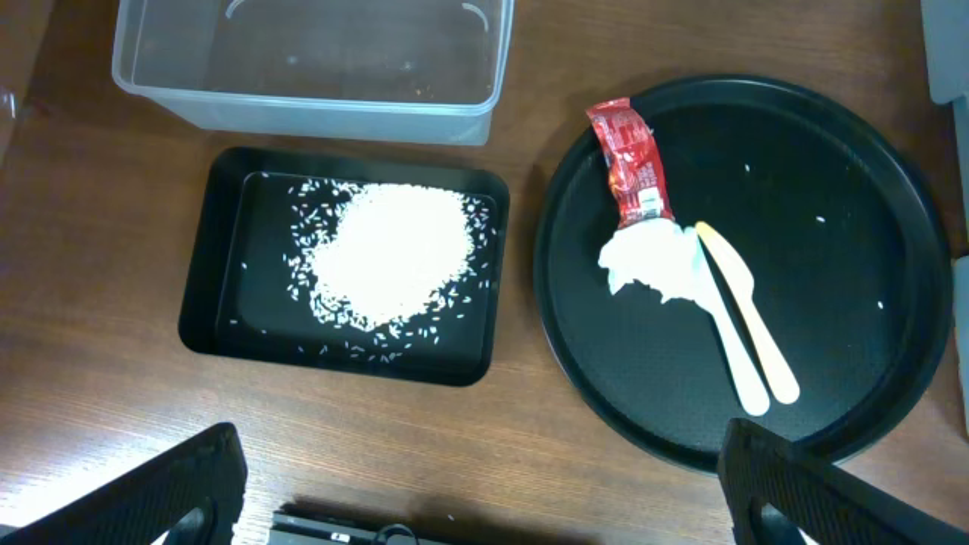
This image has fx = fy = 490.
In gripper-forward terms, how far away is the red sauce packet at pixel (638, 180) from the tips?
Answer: 14 in
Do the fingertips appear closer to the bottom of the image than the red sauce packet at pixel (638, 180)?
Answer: yes
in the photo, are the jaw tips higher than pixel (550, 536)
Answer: yes
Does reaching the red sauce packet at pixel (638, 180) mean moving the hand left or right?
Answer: right
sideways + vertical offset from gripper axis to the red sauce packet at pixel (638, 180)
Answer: right: 5 in, then down: 2 in
